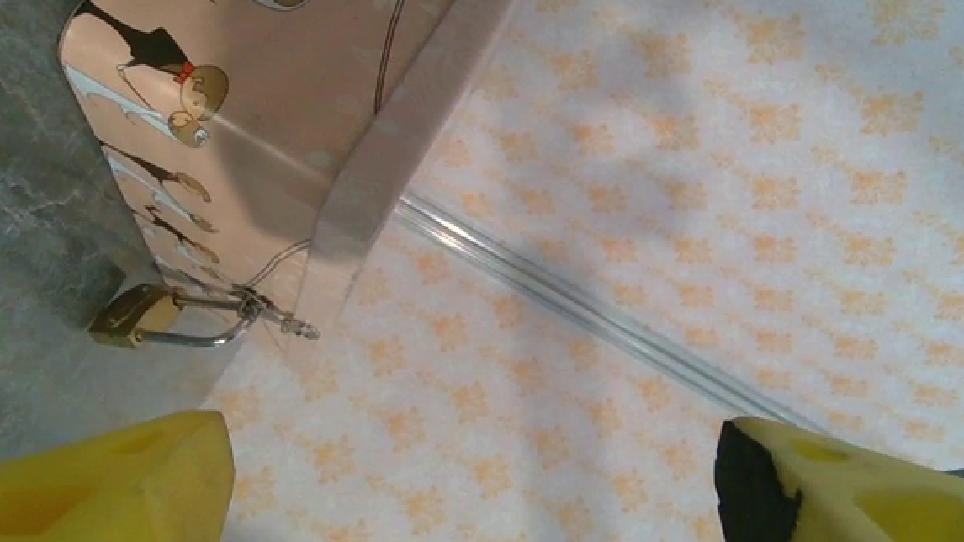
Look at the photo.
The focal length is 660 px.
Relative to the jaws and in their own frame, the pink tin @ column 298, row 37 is 4.3cm left, 3.9cm up and 9.2cm forward.
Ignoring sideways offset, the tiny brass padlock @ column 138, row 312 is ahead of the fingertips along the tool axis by 14.7cm.
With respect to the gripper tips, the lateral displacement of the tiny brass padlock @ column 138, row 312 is 13.4cm left.
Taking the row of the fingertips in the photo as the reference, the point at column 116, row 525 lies below it.
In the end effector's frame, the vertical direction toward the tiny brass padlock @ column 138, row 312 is down.
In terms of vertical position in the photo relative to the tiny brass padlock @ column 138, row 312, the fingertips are further down.
